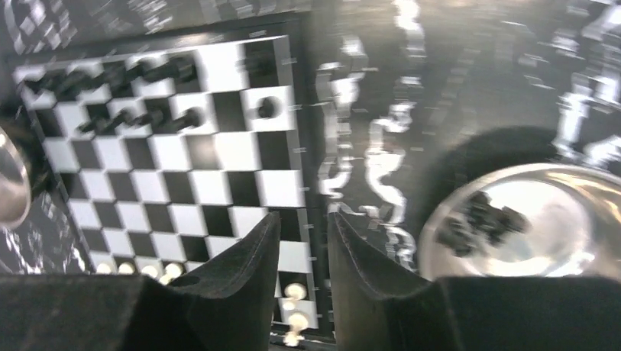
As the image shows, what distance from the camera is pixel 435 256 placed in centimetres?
24.2

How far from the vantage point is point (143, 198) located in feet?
1.004

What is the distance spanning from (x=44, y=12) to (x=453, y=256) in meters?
0.397

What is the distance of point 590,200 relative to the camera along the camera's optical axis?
8.69 inches

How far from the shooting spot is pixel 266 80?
233 mm

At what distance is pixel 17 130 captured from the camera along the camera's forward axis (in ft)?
1.017

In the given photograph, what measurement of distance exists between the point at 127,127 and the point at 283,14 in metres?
0.163

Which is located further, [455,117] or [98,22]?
[98,22]

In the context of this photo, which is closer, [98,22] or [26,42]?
[98,22]

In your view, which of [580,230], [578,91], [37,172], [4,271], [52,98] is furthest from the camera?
[4,271]

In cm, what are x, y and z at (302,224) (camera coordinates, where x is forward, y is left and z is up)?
(27.2, 0.7, -4.0)

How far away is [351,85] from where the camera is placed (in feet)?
0.774

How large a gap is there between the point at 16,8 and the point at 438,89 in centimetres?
36.0

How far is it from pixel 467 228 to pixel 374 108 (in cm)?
11.5

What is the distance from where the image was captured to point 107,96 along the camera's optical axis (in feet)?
0.895

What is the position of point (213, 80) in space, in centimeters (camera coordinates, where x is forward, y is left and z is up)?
(24.3, 7.2, 7.0)

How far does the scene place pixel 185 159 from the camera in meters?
0.276

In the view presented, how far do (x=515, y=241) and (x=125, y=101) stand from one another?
32.6 cm

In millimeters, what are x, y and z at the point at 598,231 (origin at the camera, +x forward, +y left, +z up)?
(229, -200, -39)

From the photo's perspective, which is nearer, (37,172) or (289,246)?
(289,246)

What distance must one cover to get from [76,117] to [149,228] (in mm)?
120

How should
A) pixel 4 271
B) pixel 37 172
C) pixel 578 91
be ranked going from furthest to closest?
1. pixel 4 271
2. pixel 37 172
3. pixel 578 91

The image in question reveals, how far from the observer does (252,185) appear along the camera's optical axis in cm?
26.9
